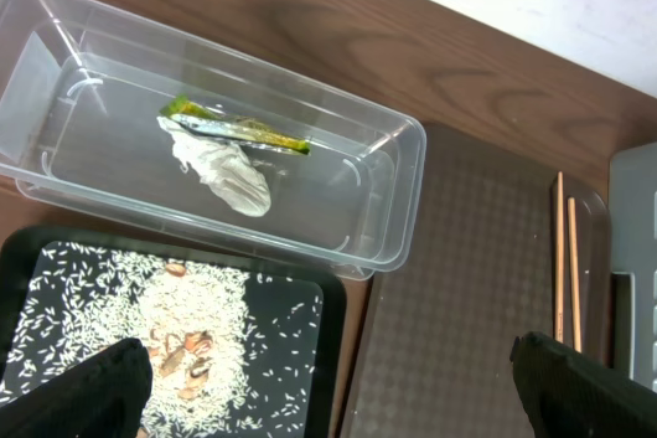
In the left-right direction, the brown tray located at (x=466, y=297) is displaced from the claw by 15.2 centimetres to the right.
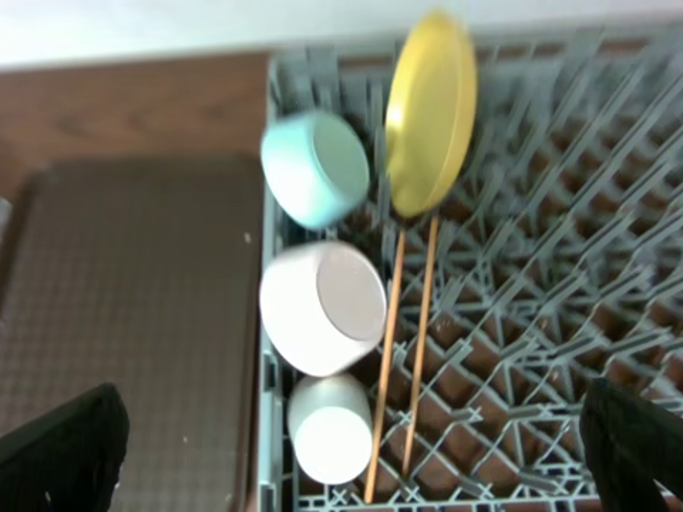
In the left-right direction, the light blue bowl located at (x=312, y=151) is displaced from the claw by 3.1 centimetres to the left.
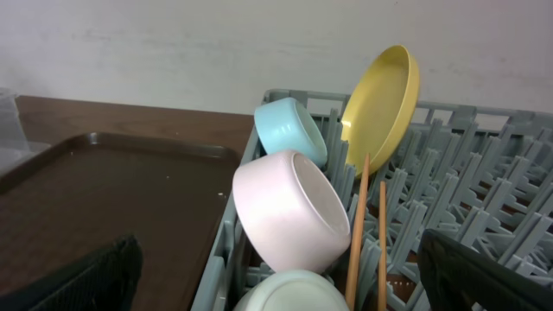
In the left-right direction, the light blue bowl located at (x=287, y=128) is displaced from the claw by 1.4 centimetres to the right.
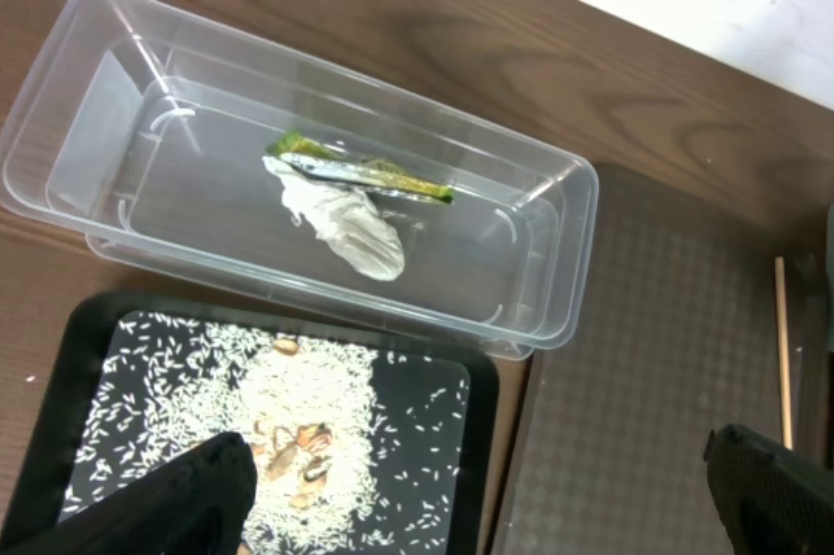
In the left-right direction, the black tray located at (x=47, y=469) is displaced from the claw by 25.7 centimetres to the left.
